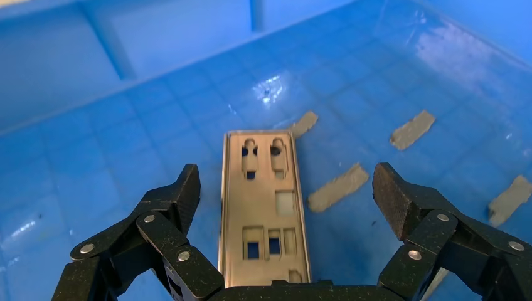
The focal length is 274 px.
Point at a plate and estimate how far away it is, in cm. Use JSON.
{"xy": [263, 207], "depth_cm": 15.2}
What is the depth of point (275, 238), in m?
0.143
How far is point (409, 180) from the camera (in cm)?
17.2
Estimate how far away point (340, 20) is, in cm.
27.0
